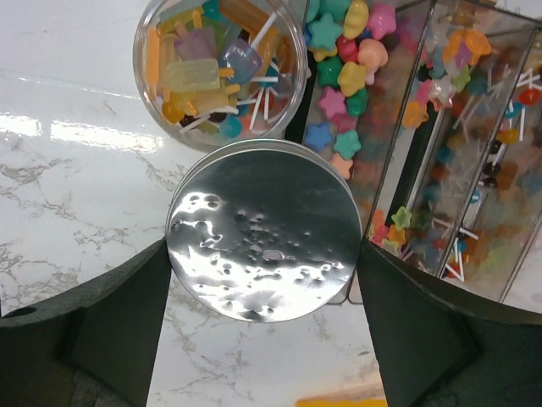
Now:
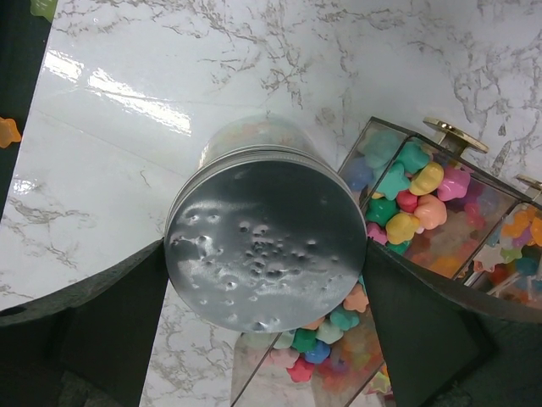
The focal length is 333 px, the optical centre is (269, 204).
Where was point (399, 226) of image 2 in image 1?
[348, 74]
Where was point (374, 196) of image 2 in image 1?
[318, 58]
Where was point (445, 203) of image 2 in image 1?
[381, 41]
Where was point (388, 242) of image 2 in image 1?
[346, 98]
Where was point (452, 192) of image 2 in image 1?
[384, 28]
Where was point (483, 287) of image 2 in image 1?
[449, 125]
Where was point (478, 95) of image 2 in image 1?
out of view
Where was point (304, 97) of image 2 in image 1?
out of view
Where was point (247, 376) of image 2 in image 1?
hidden
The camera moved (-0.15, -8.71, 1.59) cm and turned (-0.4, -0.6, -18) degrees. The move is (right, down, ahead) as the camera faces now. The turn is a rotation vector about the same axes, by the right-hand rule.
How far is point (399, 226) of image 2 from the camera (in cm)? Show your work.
Same point in image 1: (348, 74)
Lens distortion: small
Corrected for the turn = (348, 74) rotated by (0.4, 0.6, 18) degrees = (389, 102)
Parallax in y = 102 - 226 = -124 px
Pixels from centre = 102 - 204 = -102 px
Depth = (focal length * move down - pixels from centre * move ahead) / parallax = (333 * (-8.71) - (-102) * 1.59) / (-124) = (-2900.43 - (-162.18)) / (-124) = -2738.25 / (-124) = 22.1 cm
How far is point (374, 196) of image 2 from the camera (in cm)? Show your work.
Same point in image 1: (318, 58)
Lens distortion: small
Corrected for the turn = (318, 58) rotated by (0.4, 0.6, 18) degrees = (365, 78)
Parallax in y = 78 - 196 = -118 px
Pixels from centre = 78 - 204 = -126 px
Depth = (focal length * move down - pixels from centre * move ahead) / parallax = (333 * (-8.71) - (-126) * 1.59) / (-118) = (-2900.43 - (-200.34)) / (-118) = -2700.09 / (-118) = 22.9 cm
